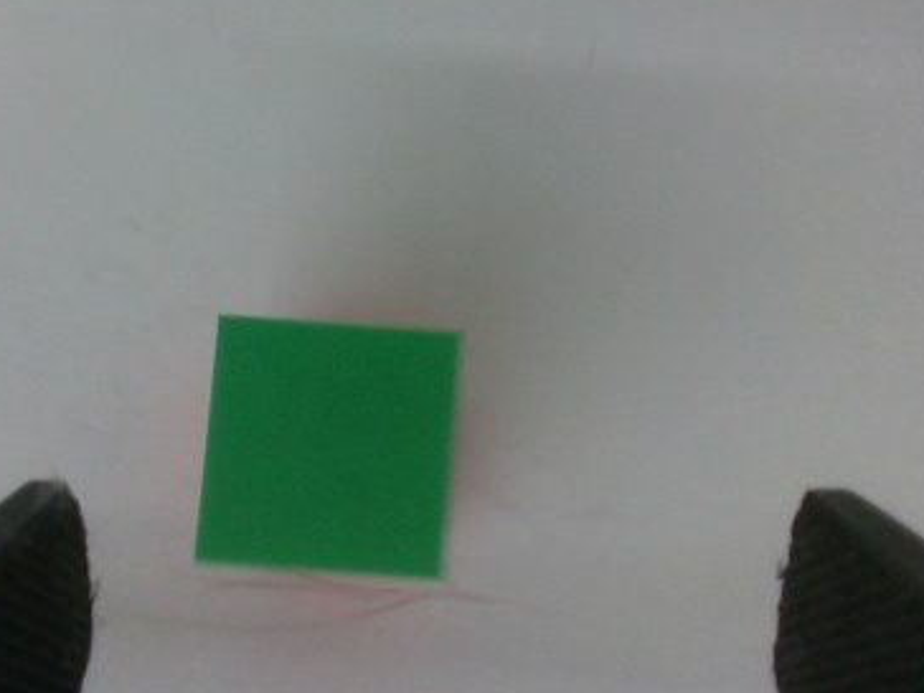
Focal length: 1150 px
Measured at the fingertips, my distance to the green cube is 12 centimeters.
